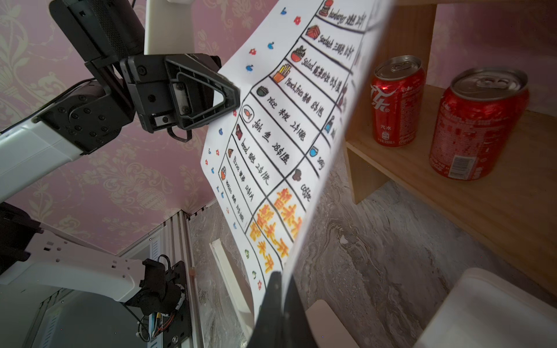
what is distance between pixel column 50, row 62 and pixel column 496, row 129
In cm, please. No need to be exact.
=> 79cm
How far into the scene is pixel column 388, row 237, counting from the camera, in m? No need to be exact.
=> 0.44m
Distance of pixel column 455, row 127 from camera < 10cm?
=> no
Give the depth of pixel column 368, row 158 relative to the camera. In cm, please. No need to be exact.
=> 33cm
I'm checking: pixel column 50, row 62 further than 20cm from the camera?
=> yes
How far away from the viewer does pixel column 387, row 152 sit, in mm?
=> 321mm
